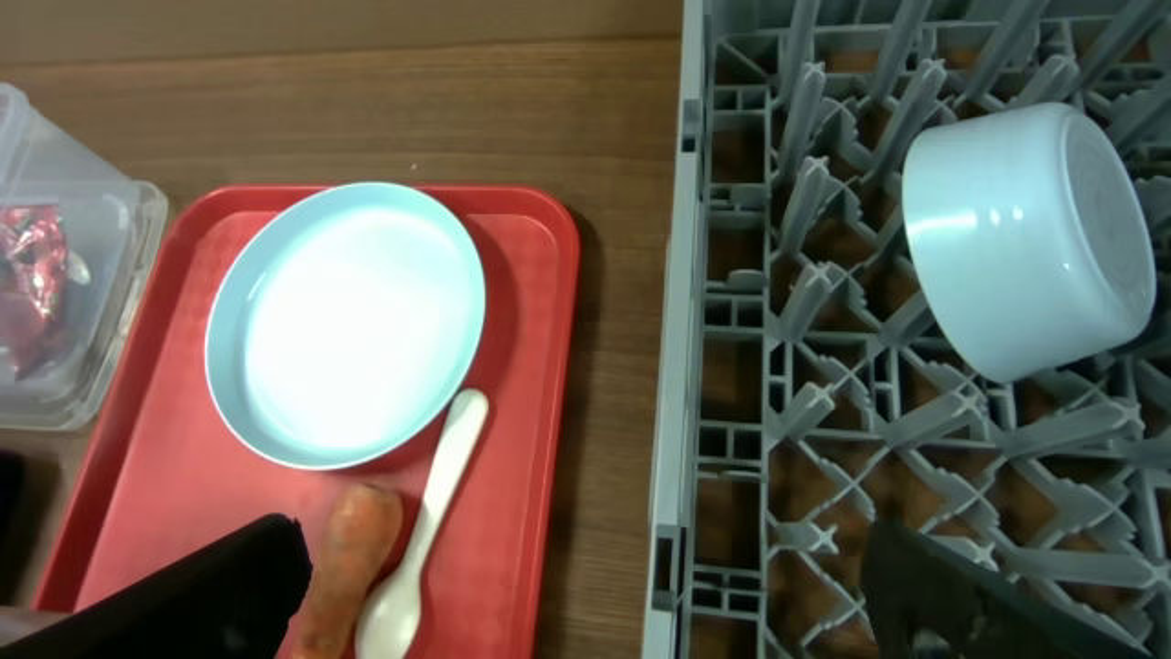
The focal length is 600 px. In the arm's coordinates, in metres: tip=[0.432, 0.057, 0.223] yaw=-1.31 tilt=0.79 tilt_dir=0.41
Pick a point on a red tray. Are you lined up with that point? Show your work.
Red tray: pixel (176, 486)
Spot straight below the gripper: (642, 545)
Offset right in the picture ≈ -0.288 m
Offset up in the picture ≈ 0.030 m
Picture right, in the arm's axes = (cos(yaw), sin(yaw)) = (cos(-1.31), sin(-1.31)) = (0.258, -0.966)
Picture up, in the arm's axes = (-sin(yaw), cos(yaw)) = (0.966, 0.258)
Move = offset right × picture right + offset up × picture up = -0.288 × (0.258, -0.966) + 0.030 × (0.966, 0.258) = (-0.045, 0.286) m
New position = tip + move = (0.432, 0.057) + (-0.045, 0.286) = (0.387, 0.343) m
Distance to move = √((-0.045)² + 0.286²) = 0.290 m
Lined up (within 0.02 m)? 0.290 ≥ 0.02, so no
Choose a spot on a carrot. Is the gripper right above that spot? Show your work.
Carrot: pixel (363, 529)
Spot straight below the gripper: (642, 545)
Offset right in the picture ≈ -0.139 m
Offset up in the picture ≈ 0.005 m
Picture right, in the arm's axes = (cos(yaw), sin(yaw)) = (cos(-1.31), sin(-1.31)) = (0.258, -0.966)
Picture up, in the arm's axes = (-sin(yaw), cos(yaw)) = (0.966, 0.258)
Move = offset right × picture right + offset up × picture up = -0.139 × (0.258, -0.966) + 0.005 × (0.966, 0.258) = (-0.031, 0.136) m
New position = tip + move = (0.432, 0.057) + (-0.031, 0.136) = (0.401, 0.193) m
Distance to move = √((-0.031)² + 0.136²) = 0.139 m
Lined up (within 0.02 m)? 0.139 ≥ 0.02, so no
